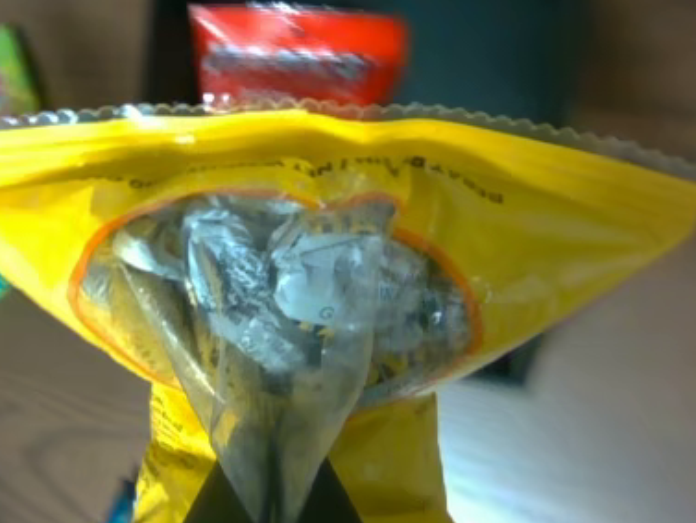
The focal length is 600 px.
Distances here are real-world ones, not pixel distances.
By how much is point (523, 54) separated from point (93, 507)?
393mm

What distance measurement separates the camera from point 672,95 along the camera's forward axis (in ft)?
0.930

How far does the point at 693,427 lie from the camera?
28.3 centimetres

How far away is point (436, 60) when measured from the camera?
1.029 ft

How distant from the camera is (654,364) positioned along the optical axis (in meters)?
0.288

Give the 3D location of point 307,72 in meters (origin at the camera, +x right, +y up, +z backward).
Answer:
(-0.022, 0.098, -0.310)

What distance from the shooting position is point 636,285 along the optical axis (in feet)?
0.949

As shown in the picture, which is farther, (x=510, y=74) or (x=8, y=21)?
(x=8, y=21)

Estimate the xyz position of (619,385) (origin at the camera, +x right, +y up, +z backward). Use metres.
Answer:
(0.122, -0.056, -0.292)

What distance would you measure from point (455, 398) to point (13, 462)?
13.41 inches

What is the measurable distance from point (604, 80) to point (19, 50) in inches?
15.03

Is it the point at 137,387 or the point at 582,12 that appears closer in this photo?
the point at 582,12

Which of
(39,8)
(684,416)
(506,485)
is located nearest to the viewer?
(684,416)

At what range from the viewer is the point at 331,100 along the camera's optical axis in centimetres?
30.6

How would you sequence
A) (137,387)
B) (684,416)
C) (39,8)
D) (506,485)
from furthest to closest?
1. (39,8)
2. (137,387)
3. (506,485)
4. (684,416)

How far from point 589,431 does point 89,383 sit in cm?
31.3

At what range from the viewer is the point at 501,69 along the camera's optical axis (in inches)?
11.99

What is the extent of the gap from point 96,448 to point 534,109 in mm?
349

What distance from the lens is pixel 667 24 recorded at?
28.4 cm

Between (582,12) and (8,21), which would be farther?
(8,21)

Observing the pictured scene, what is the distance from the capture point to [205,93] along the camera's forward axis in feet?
1.059

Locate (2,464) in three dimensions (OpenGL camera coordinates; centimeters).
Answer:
(-26.8, -15.9, -43.7)

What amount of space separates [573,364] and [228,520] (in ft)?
0.869
